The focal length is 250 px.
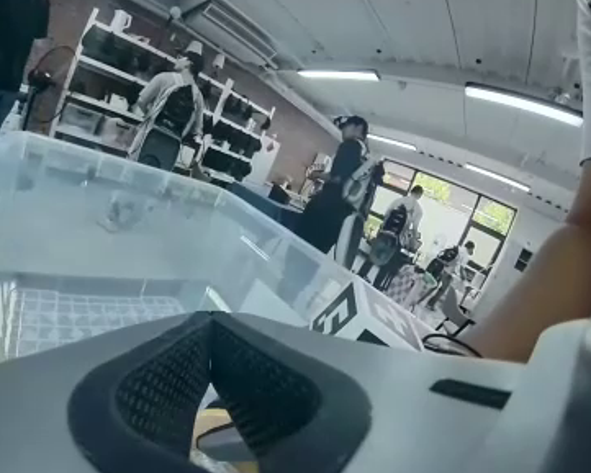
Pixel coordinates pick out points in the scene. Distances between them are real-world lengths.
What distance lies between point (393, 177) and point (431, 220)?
1134mm

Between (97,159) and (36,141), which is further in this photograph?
(97,159)

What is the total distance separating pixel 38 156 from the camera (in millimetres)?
225

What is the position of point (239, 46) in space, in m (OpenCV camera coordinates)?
(-0.624, -2.730, 2.878)

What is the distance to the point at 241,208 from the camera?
498 millimetres

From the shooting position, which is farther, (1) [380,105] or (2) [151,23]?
(1) [380,105]

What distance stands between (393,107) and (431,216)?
2325 mm

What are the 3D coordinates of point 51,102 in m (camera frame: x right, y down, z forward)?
(-2.849, -1.572, 1.695)

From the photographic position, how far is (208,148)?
129.35 inches

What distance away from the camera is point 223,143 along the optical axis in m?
3.435

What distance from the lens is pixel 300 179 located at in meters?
5.201

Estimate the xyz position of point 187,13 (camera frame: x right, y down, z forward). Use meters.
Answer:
(-1.226, -3.000, 2.265)

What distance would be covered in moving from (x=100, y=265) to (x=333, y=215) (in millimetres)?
1575

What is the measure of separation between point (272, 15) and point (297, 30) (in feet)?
1.236

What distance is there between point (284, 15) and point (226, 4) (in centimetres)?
72.2

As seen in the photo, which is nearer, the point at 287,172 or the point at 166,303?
the point at 166,303

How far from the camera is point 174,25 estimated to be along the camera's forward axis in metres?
2.283

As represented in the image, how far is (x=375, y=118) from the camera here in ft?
14.856

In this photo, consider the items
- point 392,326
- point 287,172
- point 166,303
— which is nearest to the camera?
point 392,326

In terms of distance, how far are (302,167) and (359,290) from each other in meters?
5.111

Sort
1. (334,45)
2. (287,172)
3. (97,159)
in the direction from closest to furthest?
1. (97,159)
2. (334,45)
3. (287,172)

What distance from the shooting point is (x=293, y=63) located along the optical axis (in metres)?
3.315

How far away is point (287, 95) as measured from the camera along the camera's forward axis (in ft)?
13.370
